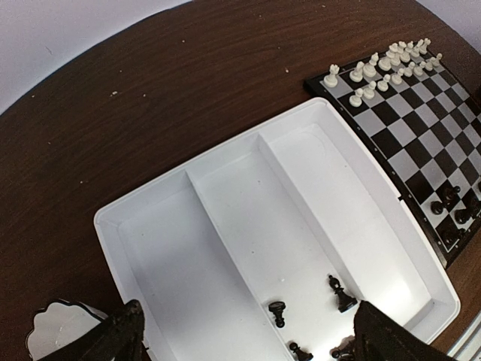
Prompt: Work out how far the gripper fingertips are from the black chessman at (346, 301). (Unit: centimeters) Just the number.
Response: 15.4

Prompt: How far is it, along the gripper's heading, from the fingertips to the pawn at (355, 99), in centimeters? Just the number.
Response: 23.3

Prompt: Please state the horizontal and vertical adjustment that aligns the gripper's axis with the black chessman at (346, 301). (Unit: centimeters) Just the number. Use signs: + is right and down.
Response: [+9.0, +9.4]

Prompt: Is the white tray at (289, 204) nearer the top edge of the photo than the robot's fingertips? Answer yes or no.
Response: yes

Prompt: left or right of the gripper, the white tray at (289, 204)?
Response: right

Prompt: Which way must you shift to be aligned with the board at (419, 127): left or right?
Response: right

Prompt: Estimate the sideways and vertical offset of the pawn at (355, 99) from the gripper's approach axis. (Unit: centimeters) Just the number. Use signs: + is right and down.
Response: [+12.7, -7.1]

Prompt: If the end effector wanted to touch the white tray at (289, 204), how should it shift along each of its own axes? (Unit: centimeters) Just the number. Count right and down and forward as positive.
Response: [+4.0, +3.2, +16.0]

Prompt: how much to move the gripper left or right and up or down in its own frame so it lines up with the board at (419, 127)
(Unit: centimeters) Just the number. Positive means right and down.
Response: [+21.9, -4.7]

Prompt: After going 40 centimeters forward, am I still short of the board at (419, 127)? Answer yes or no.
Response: no

